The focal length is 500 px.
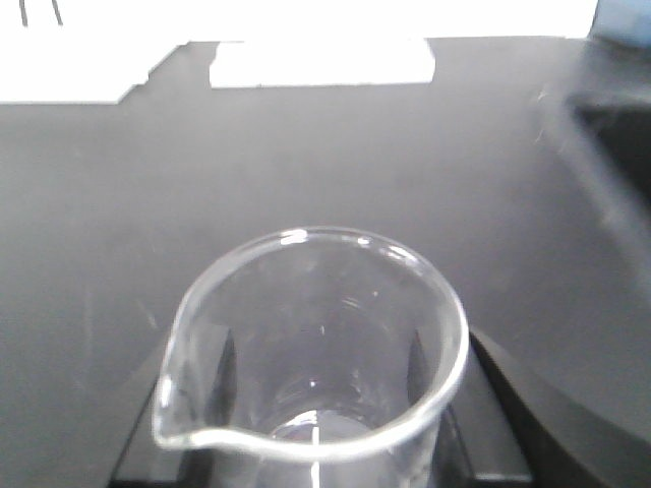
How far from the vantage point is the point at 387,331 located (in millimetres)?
121

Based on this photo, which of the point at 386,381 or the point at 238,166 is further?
the point at 238,166

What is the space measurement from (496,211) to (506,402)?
265 mm

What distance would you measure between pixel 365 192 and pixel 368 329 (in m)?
0.248

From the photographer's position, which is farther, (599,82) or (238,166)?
(599,82)

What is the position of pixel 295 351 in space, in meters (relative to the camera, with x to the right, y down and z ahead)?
(-0.008, 0.032, 0.129)

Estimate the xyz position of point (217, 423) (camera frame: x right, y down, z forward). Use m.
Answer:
(-0.021, 0.038, 0.099)

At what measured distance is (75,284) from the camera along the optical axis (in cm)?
28.9

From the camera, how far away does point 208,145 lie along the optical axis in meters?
0.440

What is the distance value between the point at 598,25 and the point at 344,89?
337 millimetres

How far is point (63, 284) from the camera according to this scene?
0.948ft

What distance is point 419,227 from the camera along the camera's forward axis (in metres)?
0.325

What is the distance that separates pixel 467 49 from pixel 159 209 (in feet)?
1.505

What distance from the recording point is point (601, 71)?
0.575 metres

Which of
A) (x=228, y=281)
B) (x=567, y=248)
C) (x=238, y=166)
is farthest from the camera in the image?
(x=238, y=166)

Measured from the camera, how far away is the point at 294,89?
54.5cm

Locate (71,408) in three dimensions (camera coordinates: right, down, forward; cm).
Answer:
(-10.8, 7.7, 21.8)

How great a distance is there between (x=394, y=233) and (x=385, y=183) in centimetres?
6.7

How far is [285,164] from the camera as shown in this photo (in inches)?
15.98

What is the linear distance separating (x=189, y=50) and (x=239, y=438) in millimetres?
673

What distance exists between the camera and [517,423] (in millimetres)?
84

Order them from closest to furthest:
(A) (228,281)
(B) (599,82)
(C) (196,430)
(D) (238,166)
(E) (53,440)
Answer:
1. (C) (196,430)
2. (A) (228,281)
3. (E) (53,440)
4. (D) (238,166)
5. (B) (599,82)

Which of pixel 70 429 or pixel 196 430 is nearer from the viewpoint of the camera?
pixel 196 430
